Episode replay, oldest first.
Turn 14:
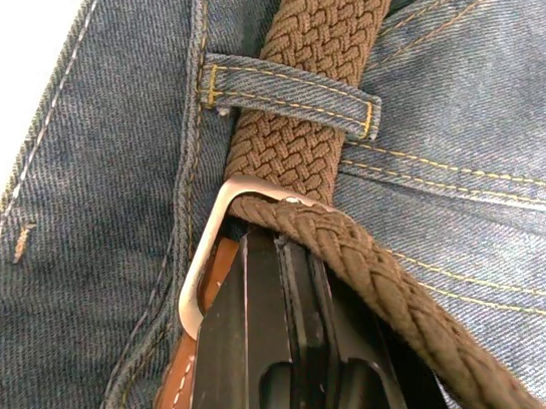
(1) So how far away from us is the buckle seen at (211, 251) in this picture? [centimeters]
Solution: 8.9 centimeters
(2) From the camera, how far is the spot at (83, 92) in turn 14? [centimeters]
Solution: 9.2 centimeters
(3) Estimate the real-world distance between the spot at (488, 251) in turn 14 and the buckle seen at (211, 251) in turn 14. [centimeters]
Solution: 8.4 centimeters
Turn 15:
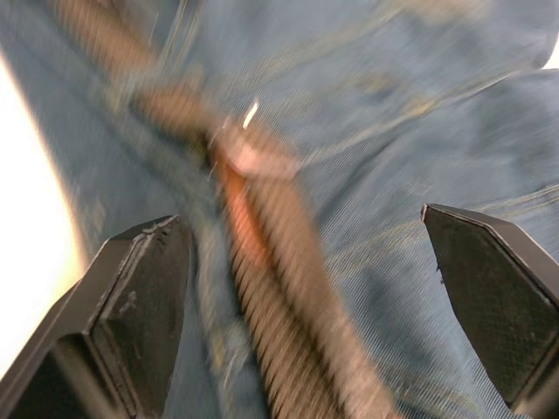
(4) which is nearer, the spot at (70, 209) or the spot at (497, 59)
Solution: The spot at (70, 209)
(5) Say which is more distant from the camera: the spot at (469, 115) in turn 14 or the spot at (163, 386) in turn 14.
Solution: The spot at (469, 115) in turn 14
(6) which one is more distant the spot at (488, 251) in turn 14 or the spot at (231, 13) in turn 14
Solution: The spot at (488, 251) in turn 14
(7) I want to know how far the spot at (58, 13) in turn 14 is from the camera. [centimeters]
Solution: 9.2 centimeters
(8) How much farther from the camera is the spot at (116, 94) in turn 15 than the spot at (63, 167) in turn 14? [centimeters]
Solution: 7.1 centimeters
